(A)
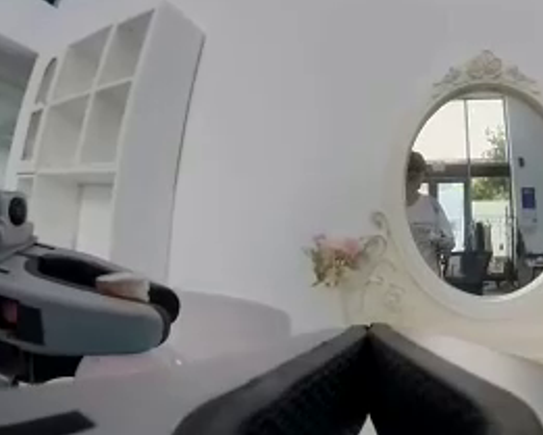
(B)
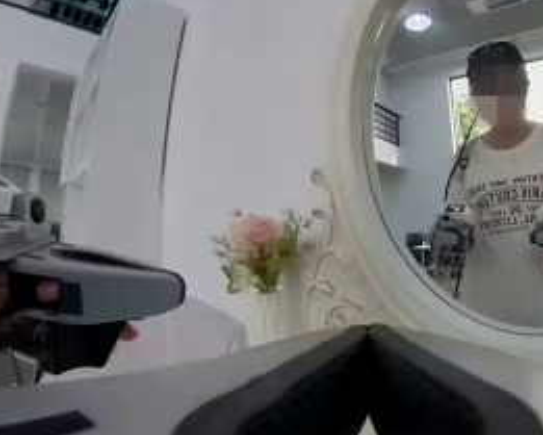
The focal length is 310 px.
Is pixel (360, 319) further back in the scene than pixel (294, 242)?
no
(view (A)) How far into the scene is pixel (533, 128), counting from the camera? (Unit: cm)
62.6 centimetres
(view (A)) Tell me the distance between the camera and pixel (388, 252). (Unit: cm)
78.8 centimetres
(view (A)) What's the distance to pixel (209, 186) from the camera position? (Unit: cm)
114.2 centimetres
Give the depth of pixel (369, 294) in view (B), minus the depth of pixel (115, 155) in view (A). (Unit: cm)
-74.6 centimetres
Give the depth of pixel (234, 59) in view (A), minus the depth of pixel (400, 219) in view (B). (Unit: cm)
73.7 centimetres
